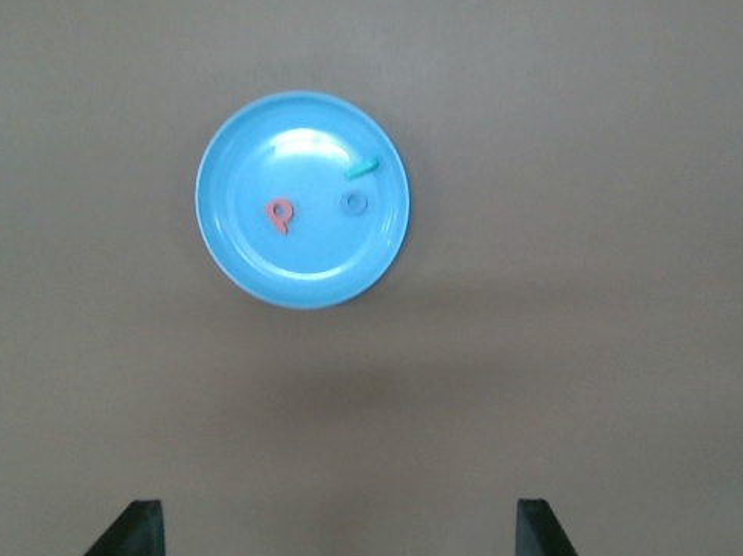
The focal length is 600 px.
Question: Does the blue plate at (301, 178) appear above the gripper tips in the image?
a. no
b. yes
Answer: b.

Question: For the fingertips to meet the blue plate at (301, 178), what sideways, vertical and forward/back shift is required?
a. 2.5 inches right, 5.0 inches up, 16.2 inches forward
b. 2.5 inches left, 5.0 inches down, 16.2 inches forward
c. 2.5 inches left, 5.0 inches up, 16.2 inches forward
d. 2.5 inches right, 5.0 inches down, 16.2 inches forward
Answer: c.

